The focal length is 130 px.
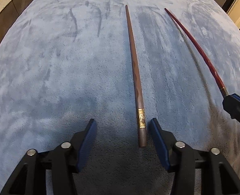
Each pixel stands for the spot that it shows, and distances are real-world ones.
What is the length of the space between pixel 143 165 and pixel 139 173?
0.034ft

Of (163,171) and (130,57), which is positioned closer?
(163,171)

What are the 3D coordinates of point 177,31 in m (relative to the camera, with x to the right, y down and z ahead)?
(0.100, -0.113, 0.178)

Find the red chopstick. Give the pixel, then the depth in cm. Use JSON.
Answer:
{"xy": [195, 45], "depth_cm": 15.8}

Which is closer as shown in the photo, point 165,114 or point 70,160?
point 70,160

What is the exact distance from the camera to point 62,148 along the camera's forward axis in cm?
7.3

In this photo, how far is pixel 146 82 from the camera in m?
0.14

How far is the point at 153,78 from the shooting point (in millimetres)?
145

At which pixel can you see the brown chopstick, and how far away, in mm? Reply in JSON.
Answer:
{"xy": [135, 69], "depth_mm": 145}

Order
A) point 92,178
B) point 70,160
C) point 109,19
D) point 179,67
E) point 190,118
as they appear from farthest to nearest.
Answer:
point 109,19
point 179,67
point 190,118
point 92,178
point 70,160

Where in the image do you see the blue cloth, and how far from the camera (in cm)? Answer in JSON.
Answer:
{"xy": [41, 78], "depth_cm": 13.8}

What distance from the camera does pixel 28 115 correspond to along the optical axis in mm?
121

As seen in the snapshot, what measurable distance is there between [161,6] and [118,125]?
254mm

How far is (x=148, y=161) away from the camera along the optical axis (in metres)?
0.11

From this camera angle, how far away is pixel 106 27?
0.17 metres

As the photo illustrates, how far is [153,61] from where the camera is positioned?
15.3 cm

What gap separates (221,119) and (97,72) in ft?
0.59

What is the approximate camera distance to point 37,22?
17.6cm

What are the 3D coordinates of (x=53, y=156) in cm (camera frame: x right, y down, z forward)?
(-4.2, 3.8, 6.5)

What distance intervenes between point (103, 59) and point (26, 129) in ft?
0.43
